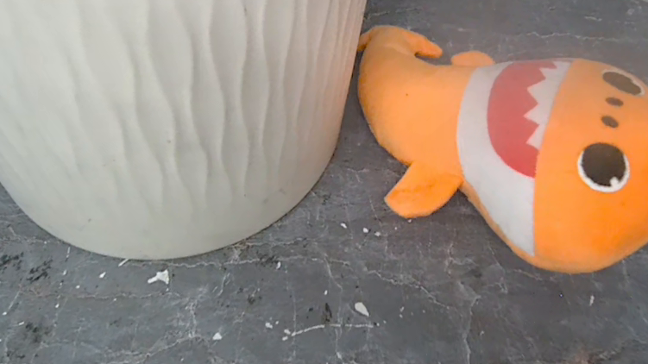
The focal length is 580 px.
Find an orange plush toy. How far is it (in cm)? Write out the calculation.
Position in the image: (548, 152)
Opposite edges: (529, 261), (563, 59)
Size in pixels = √((563 - 529)² + (261 - 59)²) = 205 px
Actual size ≈ 10.3 cm
Depth = focal length × actual size / size in pixels = 580 × 10.3 / 205 = 29.1 cm
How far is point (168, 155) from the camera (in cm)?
24.8
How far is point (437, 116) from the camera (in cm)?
32.9
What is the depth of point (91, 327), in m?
0.30
